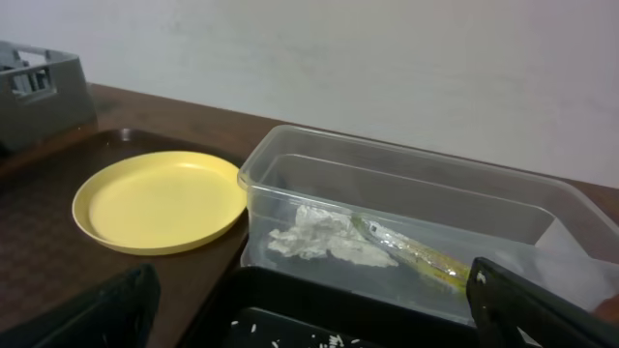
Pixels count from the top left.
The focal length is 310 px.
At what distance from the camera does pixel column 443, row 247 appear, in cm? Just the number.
24.3
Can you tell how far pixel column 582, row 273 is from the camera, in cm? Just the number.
22.6
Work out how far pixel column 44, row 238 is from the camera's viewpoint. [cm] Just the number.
30.0
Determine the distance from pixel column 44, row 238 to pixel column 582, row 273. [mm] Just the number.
459
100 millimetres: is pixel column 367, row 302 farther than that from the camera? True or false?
True
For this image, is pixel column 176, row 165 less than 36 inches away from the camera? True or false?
True
